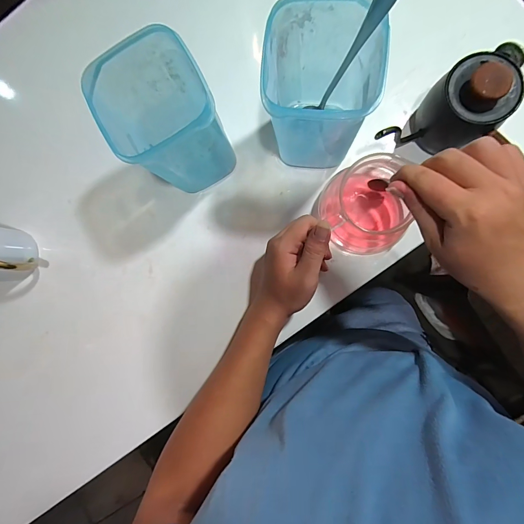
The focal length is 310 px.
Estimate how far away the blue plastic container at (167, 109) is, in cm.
33.4
